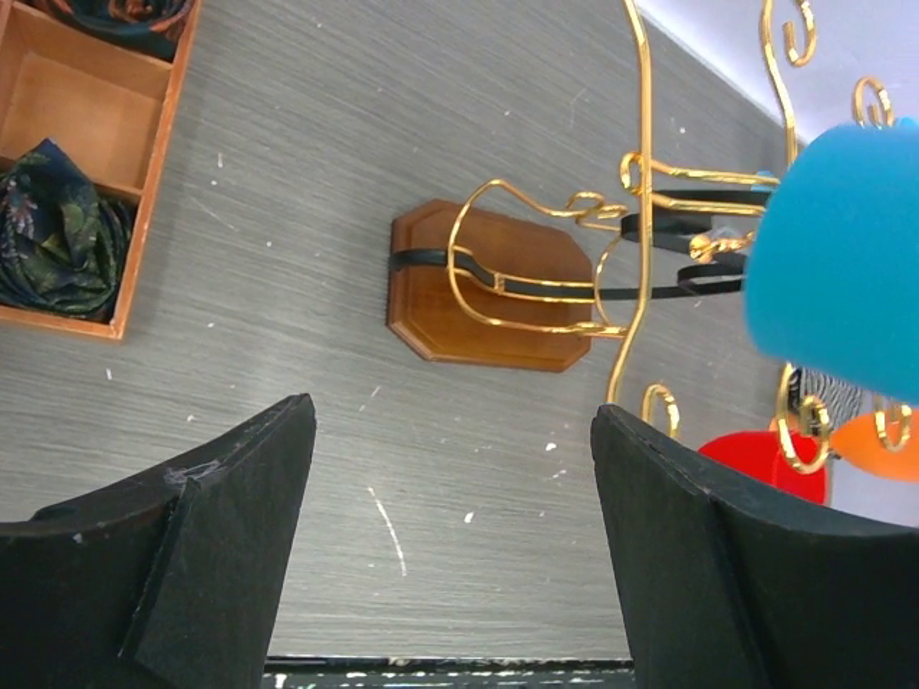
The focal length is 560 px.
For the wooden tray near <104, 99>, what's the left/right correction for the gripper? Left 232 millimetres.
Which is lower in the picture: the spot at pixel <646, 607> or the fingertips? The spot at pixel <646, 607>.
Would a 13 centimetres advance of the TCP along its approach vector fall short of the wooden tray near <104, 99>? Yep.
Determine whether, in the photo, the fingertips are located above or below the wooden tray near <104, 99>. Below.
